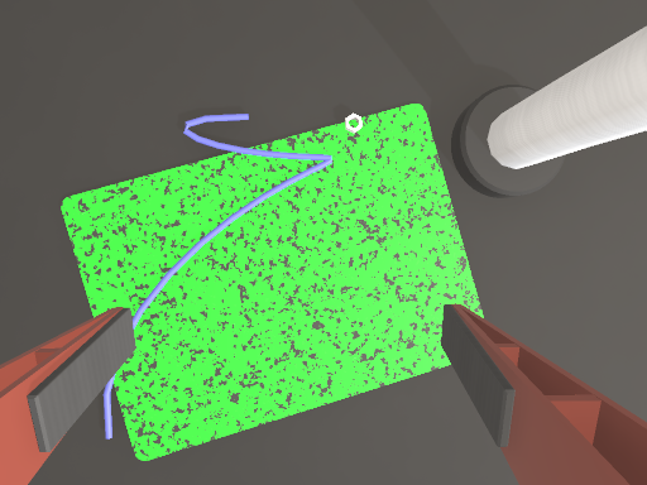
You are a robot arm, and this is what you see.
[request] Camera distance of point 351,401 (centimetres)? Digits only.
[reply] 34.3
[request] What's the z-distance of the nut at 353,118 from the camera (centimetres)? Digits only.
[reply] 33.7
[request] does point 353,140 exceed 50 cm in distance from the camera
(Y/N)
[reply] N
